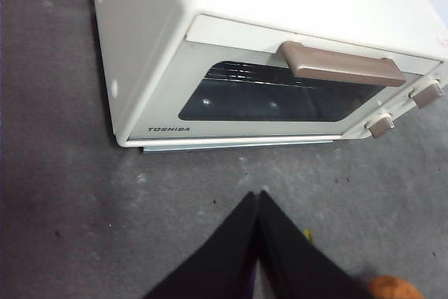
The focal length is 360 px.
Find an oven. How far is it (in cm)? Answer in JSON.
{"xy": [268, 20], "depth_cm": 24.0}
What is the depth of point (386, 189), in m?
0.545
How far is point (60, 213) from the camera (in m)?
0.299
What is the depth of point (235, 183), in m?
0.407
